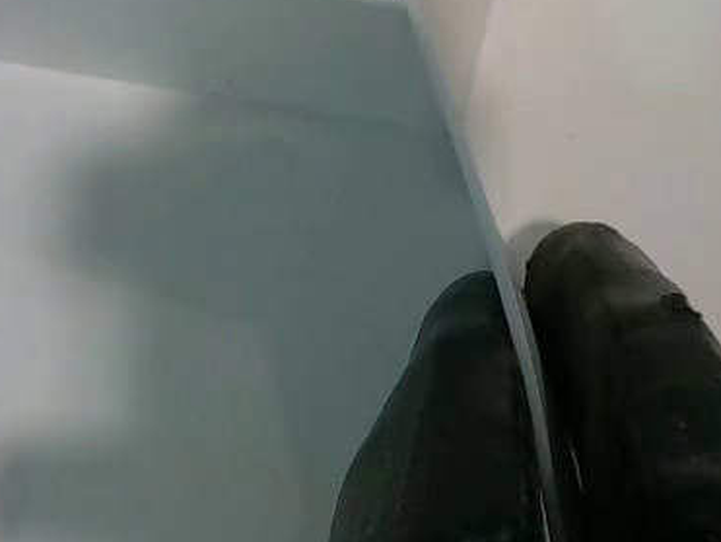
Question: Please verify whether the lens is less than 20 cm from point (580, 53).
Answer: Yes

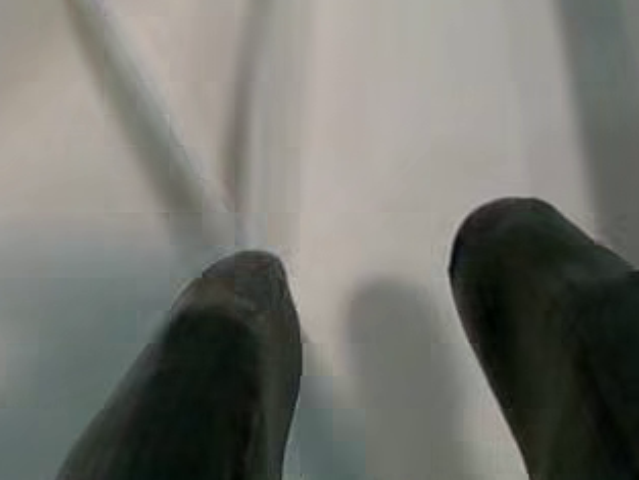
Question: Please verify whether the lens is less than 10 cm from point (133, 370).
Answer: Yes

